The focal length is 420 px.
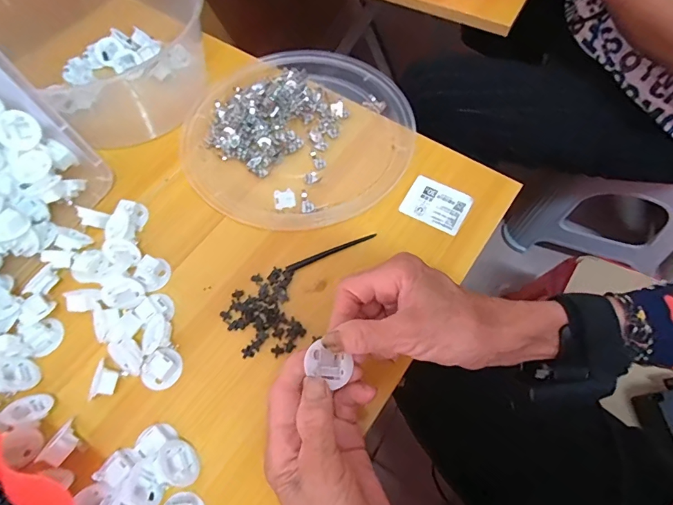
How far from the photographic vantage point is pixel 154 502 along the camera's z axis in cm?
28.8

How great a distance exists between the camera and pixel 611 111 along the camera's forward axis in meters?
0.525

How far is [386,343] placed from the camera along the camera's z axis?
0.263 metres

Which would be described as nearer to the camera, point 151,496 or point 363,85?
point 151,496

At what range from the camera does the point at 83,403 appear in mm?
327

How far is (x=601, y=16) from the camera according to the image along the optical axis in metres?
0.519

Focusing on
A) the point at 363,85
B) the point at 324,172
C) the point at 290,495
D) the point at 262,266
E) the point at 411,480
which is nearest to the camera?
the point at 290,495

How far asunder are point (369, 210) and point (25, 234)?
0.300m

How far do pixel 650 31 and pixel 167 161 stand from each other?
522 millimetres

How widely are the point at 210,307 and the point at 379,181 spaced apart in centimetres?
19.9

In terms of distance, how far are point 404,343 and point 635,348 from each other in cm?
14.1

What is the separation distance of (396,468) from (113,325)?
1.983 ft

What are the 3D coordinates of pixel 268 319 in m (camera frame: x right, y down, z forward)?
(-0.058, 0.057, 0.354)

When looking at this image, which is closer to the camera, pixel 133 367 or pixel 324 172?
pixel 133 367

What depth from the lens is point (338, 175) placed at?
16.54 inches

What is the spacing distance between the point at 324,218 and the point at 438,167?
0.128m

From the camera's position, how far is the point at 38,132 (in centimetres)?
36.7

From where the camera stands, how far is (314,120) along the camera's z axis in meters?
0.447

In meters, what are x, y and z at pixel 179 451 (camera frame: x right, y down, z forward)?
(-0.114, 0.144, 0.302)

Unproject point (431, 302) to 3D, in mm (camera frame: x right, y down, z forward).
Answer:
(58, 31, 262)

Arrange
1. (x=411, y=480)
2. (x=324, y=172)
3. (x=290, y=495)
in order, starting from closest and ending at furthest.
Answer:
(x=290, y=495) < (x=324, y=172) < (x=411, y=480)

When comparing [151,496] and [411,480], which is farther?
[411,480]

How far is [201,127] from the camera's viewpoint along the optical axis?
44.0 cm
